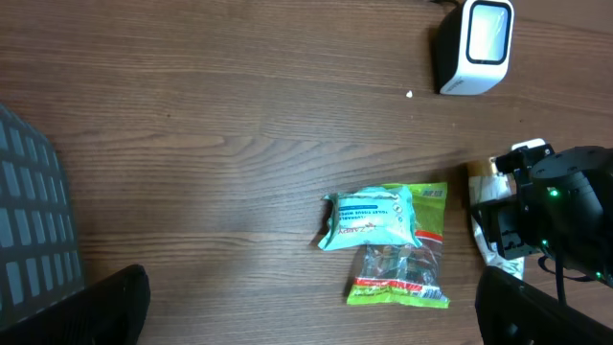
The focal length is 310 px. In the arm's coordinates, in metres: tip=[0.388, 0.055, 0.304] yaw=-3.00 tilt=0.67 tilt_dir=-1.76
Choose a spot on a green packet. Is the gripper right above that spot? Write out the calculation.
Green packet: at (397, 278)
Going straight down, the gripper lands at: (245, 240)
Offset right in the image: about 0.195 m
Offset up in the image: about -0.048 m
Image right, in the arm's axes = (cos(yaw), sin(yaw)) = (cos(-3.00), sin(-3.00)) = (-0.990, -0.141)
Image up, in the arm's axes = (-sin(yaw), cos(yaw)) = (0.141, -0.990)
Move = offset right * image right + offset up * image up = 0.195 * (-0.990, -0.141) + (-0.048) * (0.141, -0.990) = (-0.200, 0.020) m
Goal = tip + move = (0.388, 0.055) + (-0.200, 0.020) = (0.188, 0.075) m
Distance to move = sqrt((-0.200)^2 + 0.020^2) = 0.201 m
Lined up (within 0.02 m)? 0.201 >= 0.02, so no
